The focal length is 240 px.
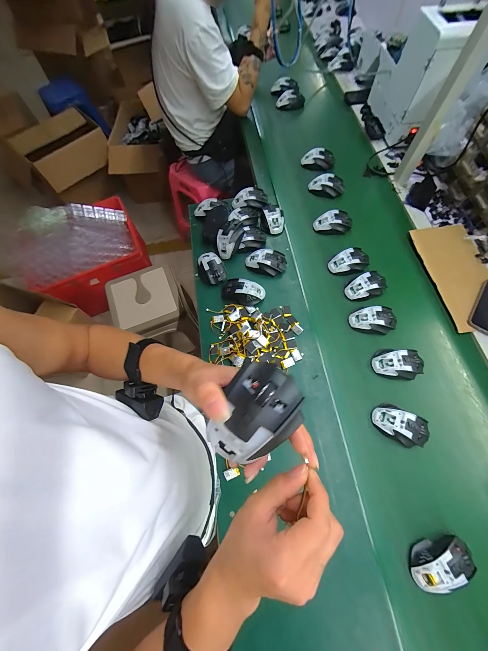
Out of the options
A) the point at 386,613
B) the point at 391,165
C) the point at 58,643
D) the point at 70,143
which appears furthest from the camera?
the point at 70,143

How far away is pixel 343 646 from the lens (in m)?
0.373

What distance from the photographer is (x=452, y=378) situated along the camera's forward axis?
0.588m

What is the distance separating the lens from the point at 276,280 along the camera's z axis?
72.5cm

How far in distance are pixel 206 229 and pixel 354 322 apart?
0.524m

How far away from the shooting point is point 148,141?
5.943 feet

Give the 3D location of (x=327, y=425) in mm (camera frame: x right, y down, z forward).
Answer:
(189, 232, 531)

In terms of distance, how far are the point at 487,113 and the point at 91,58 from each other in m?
2.556

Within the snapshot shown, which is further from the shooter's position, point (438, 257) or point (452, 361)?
point (438, 257)

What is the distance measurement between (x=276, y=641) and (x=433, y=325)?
0.767 metres

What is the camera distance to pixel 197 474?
13.04 inches

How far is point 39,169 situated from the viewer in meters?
2.008

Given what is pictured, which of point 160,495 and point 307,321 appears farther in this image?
point 307,321

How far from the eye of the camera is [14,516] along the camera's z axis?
0.154 meters

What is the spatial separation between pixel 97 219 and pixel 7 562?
5.329ft

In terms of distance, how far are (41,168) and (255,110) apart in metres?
1.902

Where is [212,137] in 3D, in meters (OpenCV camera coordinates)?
(-0.144, -0.845, 1.180)

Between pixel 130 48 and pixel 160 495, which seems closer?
pixel 160 495

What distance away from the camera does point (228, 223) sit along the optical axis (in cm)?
76.4

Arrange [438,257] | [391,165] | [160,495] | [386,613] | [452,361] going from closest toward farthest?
[160,495] < [386,613] < [452,361] < [438,257] < [391,165]

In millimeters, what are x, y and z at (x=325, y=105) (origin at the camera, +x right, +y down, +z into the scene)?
(372, -988, 1180)

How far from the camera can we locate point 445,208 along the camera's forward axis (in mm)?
808

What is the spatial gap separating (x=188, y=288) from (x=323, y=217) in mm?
1193
